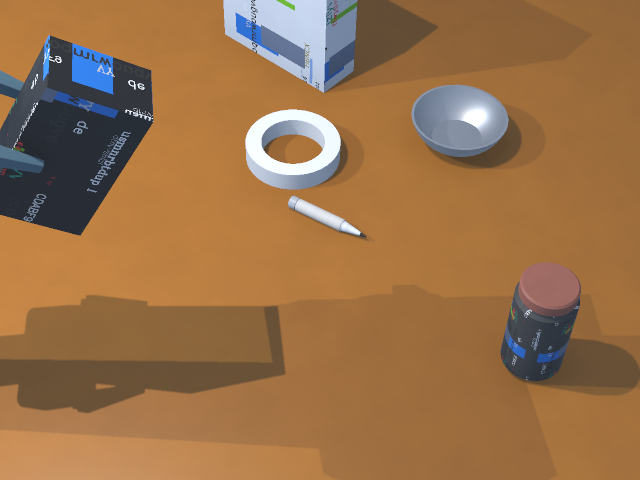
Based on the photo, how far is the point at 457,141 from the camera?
1365 mm

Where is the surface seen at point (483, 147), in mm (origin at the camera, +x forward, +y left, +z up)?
(1310, -192, 109)

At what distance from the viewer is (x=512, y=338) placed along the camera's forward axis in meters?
1.105

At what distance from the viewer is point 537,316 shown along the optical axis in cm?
105.9

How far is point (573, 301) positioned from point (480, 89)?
0.410 m

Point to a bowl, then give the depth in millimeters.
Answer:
[459,120], 1390 millimeters

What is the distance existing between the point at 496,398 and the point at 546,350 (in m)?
0.074

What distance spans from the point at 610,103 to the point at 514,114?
5.02 inches

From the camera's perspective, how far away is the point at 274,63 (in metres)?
1.461

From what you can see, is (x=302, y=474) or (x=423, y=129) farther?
(x=423, y=129)

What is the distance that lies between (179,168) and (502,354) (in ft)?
1.473

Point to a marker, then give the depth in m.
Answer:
[322, 216], 1.265 m

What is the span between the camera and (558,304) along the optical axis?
104.7 cm

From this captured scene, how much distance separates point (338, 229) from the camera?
126.0 cm

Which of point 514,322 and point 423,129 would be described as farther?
point 423,129

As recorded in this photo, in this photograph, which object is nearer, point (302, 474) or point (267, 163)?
point (302, 474)

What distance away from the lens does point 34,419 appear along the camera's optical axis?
1095mm

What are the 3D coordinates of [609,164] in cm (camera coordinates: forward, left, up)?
(134.9, -35.0, 9.1)

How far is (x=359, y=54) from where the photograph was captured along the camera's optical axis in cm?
147.8
